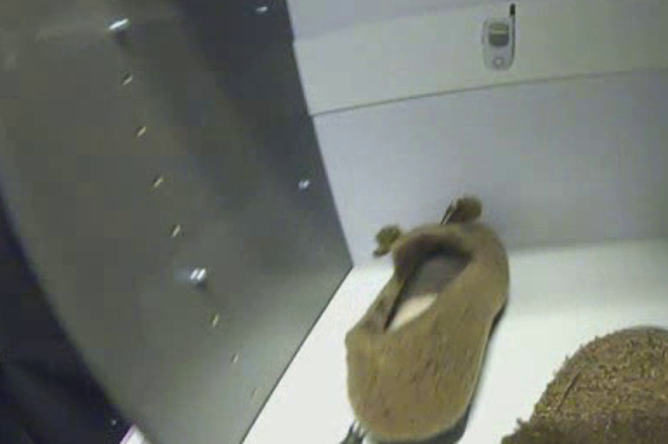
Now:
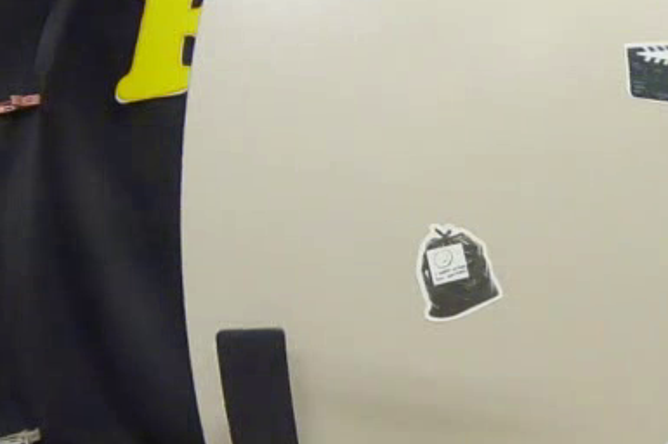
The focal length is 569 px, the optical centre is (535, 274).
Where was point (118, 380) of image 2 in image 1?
hidden
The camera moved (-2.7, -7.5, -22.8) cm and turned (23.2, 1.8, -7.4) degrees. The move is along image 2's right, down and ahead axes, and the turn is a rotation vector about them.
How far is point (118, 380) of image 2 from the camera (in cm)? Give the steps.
Same point in image 1: hidden, so can't triangulate
Estimated depth ≈ 80.0 cm
